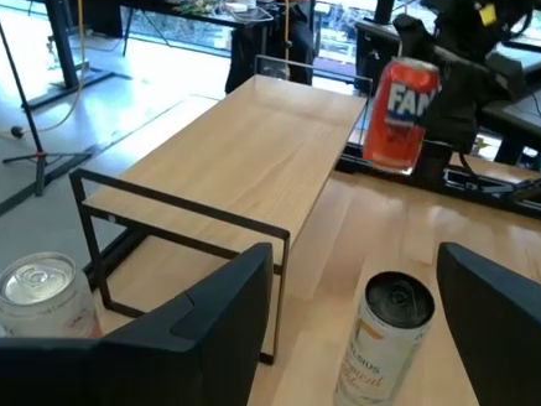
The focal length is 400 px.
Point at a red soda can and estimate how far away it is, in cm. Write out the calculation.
Pixel: (398, 113)
Opposite edges: (383, 169), (417, 60)
Size in pixels = √((417 - 383)² + (169 - 60)²) = 114 px
Physical size ≈ 12.5 cm
Depth = focal length · physical size / size in pixels = 400 · 12.5 / 114 = 43.9 cm
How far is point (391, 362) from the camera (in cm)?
30.8
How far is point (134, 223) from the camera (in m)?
0.357
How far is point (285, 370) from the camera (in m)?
0.410
